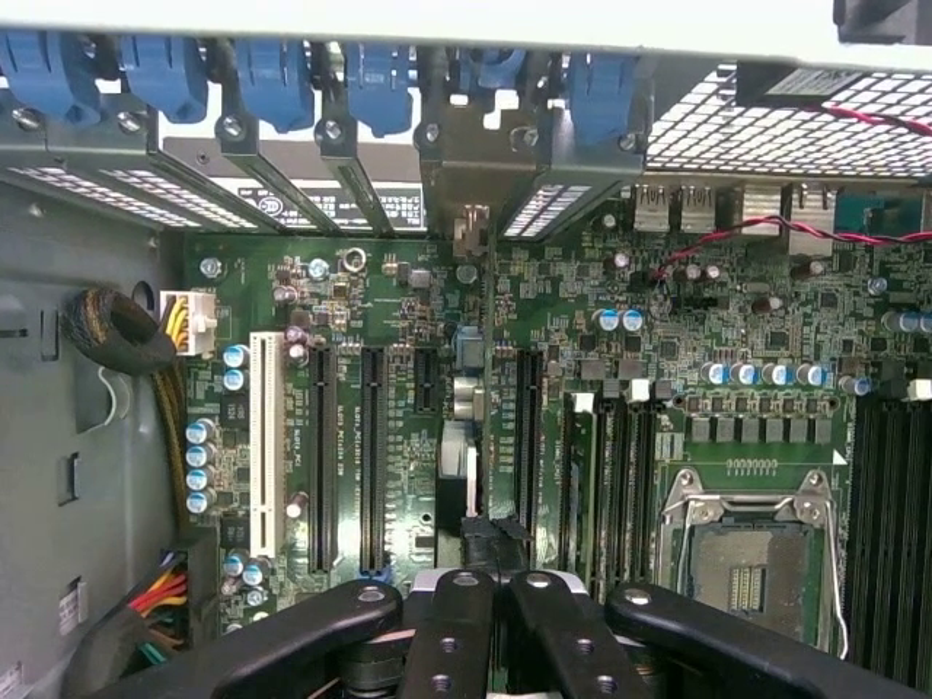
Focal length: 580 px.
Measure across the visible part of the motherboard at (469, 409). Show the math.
Actual size ≈ 27.3 cm
Opposite edges: (190, 399), (855, 424)
Apparent size = √((855 - 190)² + (424 - 399)²) = 665 px
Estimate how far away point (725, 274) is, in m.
0.23
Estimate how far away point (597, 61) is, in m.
0.10
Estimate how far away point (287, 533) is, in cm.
22.8
